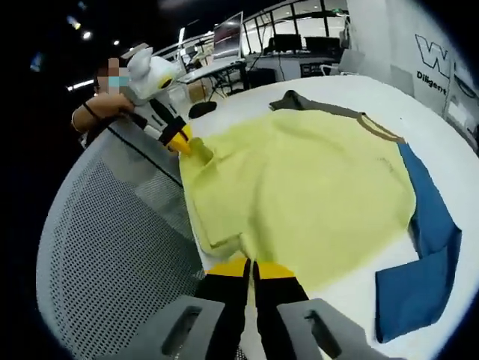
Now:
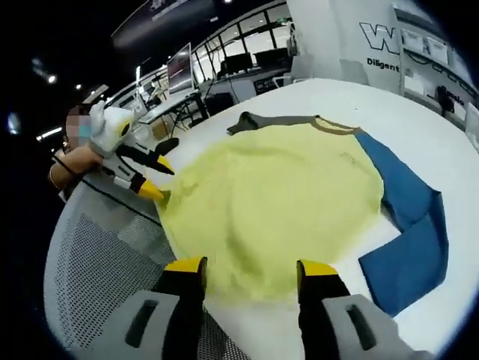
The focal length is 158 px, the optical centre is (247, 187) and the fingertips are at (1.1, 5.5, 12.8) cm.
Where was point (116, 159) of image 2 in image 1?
[149, 108]
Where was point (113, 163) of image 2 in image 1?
[146, 112]
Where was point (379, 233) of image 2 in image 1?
[400, 252]
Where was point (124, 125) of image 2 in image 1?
[167, 79]
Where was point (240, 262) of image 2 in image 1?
[259, 248]
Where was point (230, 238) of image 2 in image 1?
[253, 217]
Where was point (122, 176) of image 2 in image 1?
[154, 125]
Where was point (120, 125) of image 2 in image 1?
[164, 77]
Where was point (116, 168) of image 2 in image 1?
[149, 116]
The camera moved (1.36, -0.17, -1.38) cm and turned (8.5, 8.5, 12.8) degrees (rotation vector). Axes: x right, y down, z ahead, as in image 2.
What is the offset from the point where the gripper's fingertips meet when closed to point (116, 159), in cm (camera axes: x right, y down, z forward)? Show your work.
Same point in image 1: (149, 108)
Lens distortion: too large to triangulate
Depth ≈ 19.2 cm
Right of the camera ≈ -21.8 cm
Down from the camera ≈ -4.6 cm
From the fingertips = (right, down, depth) − fingertips = (-21.8, -4.6, 19.2) − (1.1, 5.5, 12.8) = (-22.9, -10.1, 6.4) cm
Would the fingertips close on that exact spot? no
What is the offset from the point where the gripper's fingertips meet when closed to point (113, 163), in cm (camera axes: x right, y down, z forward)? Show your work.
Same point in image 1: (146, 112)
Lens distortion: too large to triangulate
Depth ≈ 18.7 cm
Right of the camera ≈ -22.0 cm
Down from the camera ≈ -3.8 cm
From the fingertips = (right, down, depth) − fingertips = (-22.0, -3.8, 18.7) − (1.1, 5.5, 12.8) = (-23.1, -9.3, 5.9) cm
Would the fingertips close on that exact spot? no
